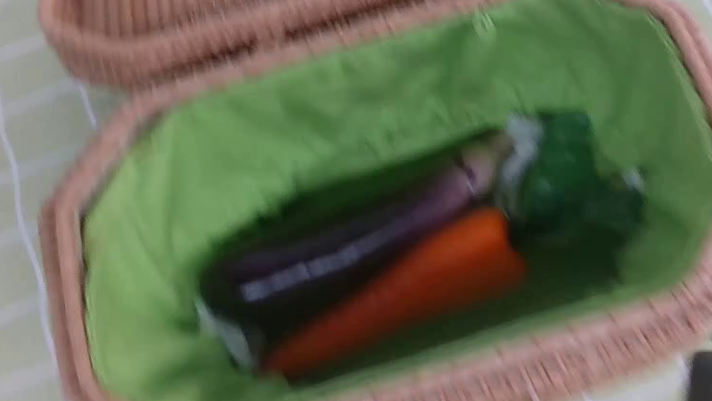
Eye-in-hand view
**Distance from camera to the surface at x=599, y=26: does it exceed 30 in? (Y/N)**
N.

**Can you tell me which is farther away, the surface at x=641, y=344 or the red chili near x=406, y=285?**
My answer is the red chili near x=406, y=285.

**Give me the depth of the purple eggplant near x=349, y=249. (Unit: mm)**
Approximately 386 mm.

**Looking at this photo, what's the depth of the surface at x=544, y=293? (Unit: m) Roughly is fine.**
The depth is 0.38 m.

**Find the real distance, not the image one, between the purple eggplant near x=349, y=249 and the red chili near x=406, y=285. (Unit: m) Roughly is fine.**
Roughly 0.03 m.

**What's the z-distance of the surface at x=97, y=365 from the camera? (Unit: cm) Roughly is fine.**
Its depth is about 32 cm.

